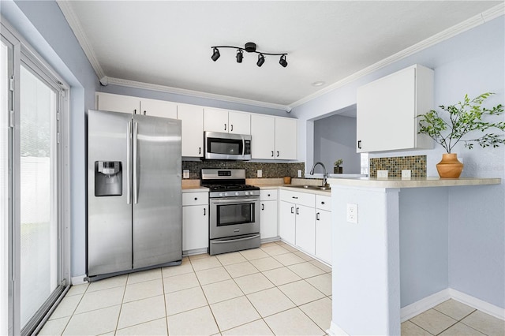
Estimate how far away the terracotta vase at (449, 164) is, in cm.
185.8
